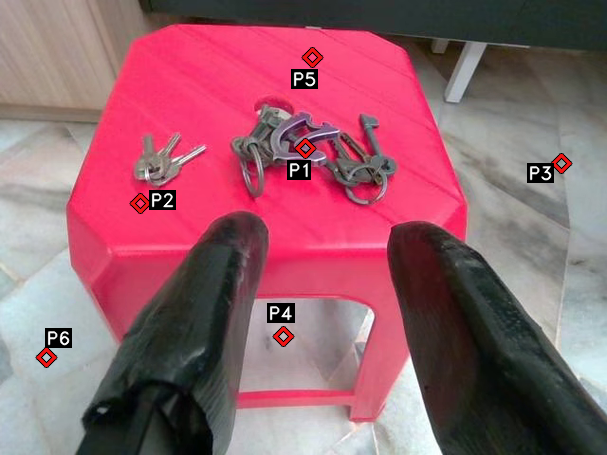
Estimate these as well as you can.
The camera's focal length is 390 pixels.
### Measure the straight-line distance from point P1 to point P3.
about 972 mm

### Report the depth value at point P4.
about 653 mm

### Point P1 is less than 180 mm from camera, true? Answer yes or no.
no

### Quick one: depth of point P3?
about 964 mm

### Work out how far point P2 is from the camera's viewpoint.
about 246 mm

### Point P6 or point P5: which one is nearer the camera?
point P5

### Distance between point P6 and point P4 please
about 381 mm

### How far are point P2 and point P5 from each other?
about 208 mm

